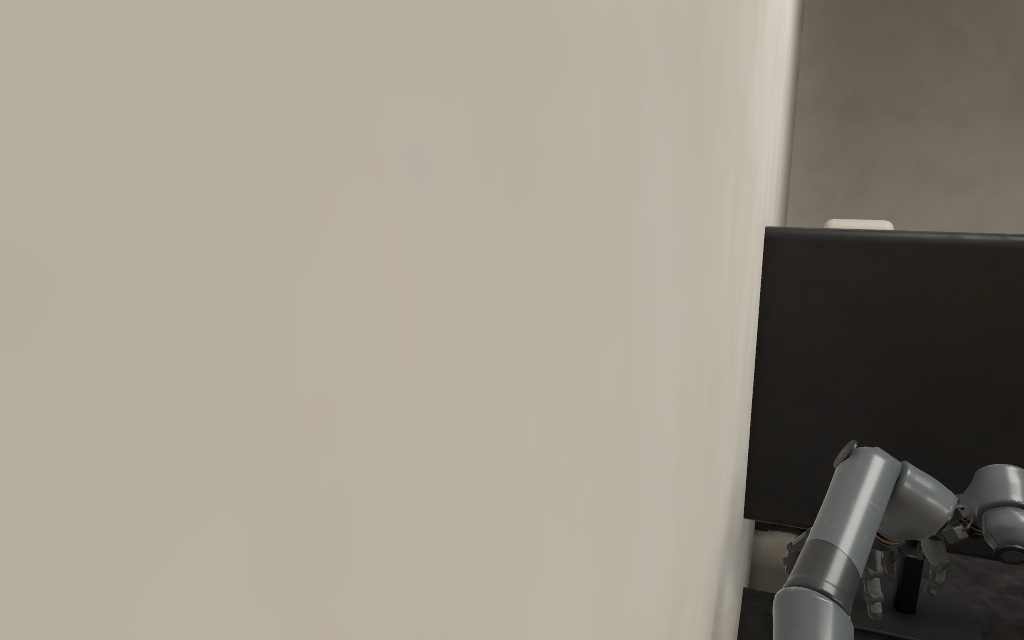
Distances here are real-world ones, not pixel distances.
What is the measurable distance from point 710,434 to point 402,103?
0.513 metres

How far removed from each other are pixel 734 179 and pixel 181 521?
57.6cm

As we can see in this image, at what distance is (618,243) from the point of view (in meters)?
0.207

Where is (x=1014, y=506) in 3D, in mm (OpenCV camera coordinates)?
(684, 254, 976)

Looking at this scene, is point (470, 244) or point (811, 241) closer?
point (470, 244)

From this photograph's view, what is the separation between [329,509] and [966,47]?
25.296 ft

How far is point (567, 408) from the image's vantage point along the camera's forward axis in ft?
0.558

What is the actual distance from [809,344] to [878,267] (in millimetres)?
185

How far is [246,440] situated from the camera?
6.7 centimetres

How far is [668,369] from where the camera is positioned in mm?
320

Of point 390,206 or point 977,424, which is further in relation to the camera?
point 977,424

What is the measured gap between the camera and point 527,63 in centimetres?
12.8

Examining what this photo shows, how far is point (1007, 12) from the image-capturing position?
239.07 inches

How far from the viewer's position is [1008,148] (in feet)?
20.747

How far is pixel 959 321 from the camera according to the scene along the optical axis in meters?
1.261

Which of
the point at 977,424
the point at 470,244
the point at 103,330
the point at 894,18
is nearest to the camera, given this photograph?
the point at 103,330

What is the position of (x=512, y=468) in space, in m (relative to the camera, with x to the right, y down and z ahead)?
(0.000, 0.028, 0.137)

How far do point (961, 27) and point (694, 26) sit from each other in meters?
7.430

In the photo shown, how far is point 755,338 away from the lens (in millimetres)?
1335

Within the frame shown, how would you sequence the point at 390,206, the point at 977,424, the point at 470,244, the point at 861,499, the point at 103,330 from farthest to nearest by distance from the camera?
1. the point at 977,424
2. the point at 861,499
3. the point at 470,244
4. the point at 390,206
5. the point at 103,330

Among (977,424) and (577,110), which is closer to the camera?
(577,110)

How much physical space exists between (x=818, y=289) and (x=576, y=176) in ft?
4.247

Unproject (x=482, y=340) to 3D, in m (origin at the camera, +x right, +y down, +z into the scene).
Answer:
(-0.005, 0.003, 0.118)
